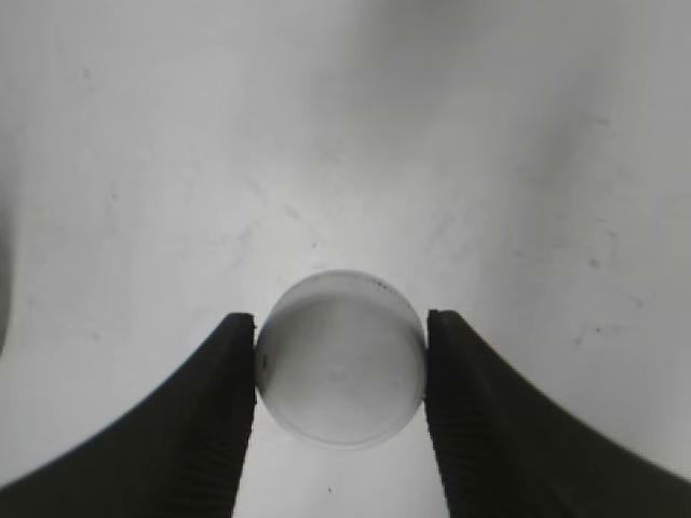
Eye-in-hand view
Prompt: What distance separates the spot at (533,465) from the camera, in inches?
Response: 2.6 in

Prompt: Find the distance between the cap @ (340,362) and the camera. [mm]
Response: 109 mm

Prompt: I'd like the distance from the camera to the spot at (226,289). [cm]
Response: 24.5 cm

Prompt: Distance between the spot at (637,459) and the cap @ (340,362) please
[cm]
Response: 5.7 cm

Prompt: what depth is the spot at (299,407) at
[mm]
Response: 113 mm

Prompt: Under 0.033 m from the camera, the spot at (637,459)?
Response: no

